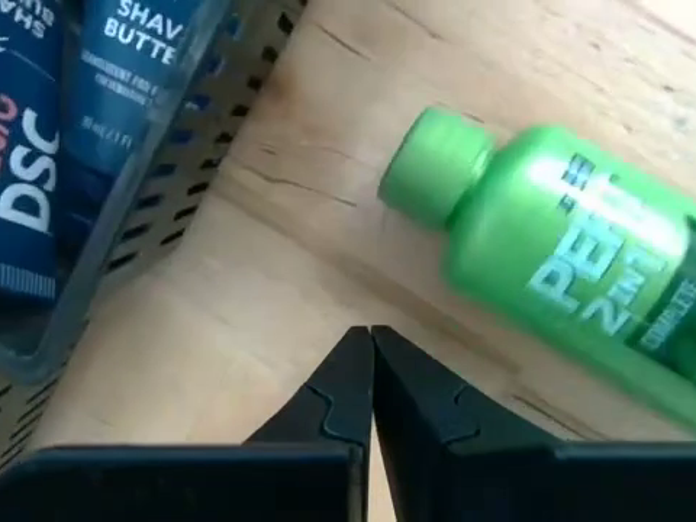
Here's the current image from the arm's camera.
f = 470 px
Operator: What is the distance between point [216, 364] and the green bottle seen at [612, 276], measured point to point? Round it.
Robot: They're about 0.10 meters apart.
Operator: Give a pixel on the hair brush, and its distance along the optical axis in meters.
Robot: I can't find the hair brush in this picture.
